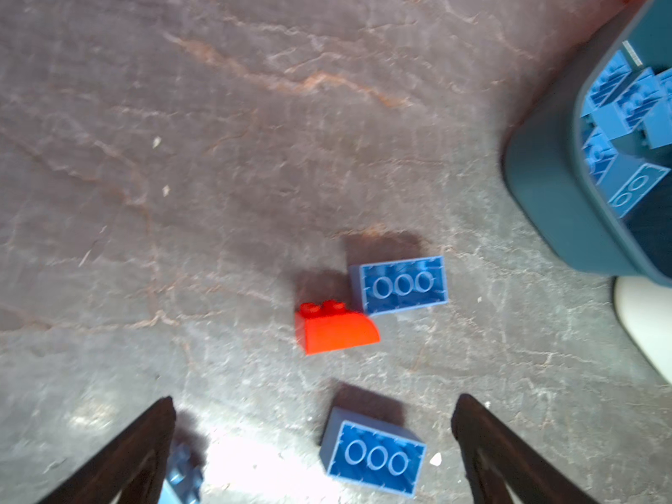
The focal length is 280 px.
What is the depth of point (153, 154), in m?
0.178
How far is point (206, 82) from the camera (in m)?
0.188
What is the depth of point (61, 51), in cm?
16.8
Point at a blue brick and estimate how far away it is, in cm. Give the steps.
Location: (372, 454)
Edge pixels: (322, 439), (421, 466)
Size in pixels = √((421 − 322)² + (466 − 439)²) = 103 px
Physical size ≈ 6.9 cm
Distance = focal length × physical size / size in pixels = 280 × 6.9 / 103 = 18.8 cm
